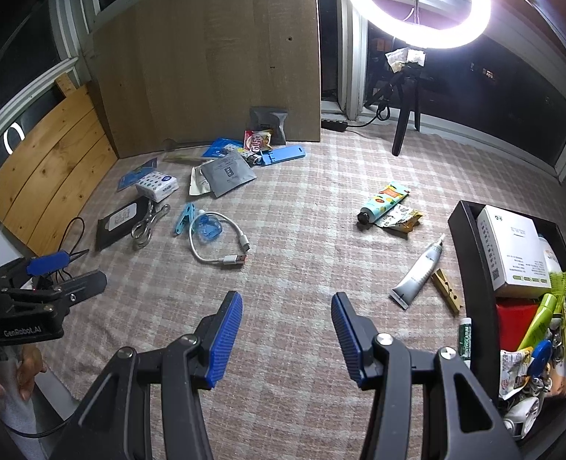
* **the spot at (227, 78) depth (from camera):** 351 millimeters
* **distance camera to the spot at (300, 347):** 215 millimeters
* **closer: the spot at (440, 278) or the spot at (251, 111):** the spot at (440, 278)
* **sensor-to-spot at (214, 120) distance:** 415 millimeters
